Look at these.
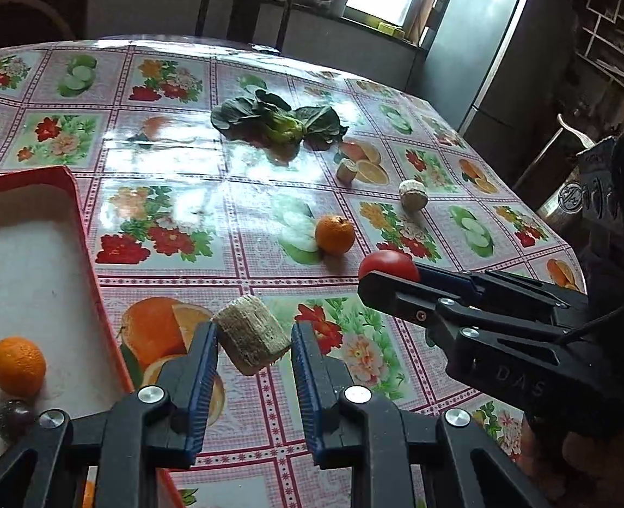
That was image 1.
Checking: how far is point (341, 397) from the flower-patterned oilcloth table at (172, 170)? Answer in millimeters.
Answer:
282 mm
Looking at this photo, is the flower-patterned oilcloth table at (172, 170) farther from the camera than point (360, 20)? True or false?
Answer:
false
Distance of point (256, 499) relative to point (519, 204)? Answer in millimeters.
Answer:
567 mm
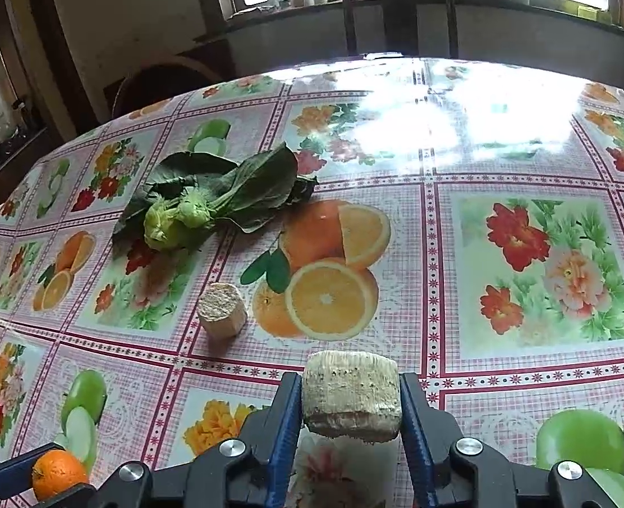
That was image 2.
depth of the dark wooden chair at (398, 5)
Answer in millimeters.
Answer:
954 mm
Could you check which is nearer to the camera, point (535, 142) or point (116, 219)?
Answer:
point (535, 142)
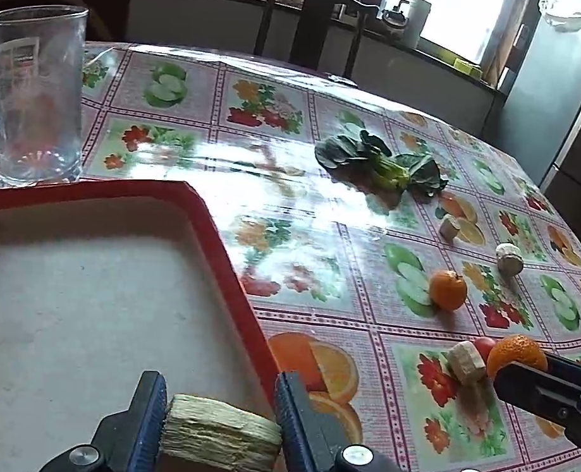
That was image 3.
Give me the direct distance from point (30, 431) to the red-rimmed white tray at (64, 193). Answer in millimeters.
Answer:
172 mm
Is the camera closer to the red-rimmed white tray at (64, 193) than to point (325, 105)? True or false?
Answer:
true
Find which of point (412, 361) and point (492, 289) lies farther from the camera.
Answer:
point (492, 289)
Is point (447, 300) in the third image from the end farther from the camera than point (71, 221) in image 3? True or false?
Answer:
false
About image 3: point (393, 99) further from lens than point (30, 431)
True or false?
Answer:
true
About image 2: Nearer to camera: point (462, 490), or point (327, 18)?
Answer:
point (462, 490)
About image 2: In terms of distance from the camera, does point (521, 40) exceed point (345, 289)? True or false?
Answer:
true
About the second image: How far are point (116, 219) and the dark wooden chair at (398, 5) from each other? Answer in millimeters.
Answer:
1171 mm
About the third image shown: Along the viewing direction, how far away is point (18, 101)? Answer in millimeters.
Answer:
223 mm
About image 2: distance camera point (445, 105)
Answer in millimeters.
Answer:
245 mm
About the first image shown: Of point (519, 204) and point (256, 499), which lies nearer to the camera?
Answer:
point (256, 499)
